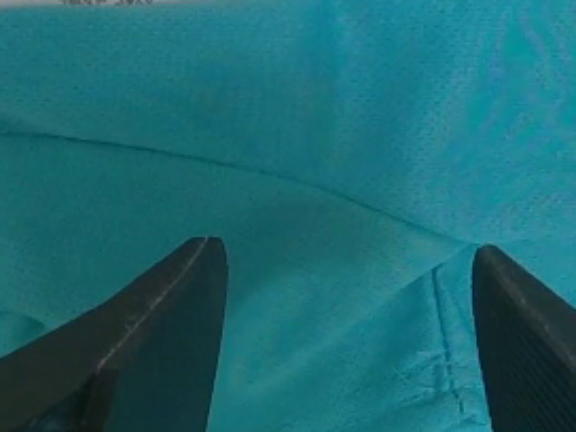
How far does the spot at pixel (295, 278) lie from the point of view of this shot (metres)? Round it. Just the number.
0.20
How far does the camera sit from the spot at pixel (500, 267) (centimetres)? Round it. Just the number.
13
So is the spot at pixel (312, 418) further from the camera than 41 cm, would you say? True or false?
false
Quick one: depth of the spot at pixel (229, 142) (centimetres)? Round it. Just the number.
19
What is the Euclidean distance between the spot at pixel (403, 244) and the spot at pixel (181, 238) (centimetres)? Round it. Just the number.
5
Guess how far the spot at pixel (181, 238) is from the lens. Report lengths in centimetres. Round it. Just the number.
19
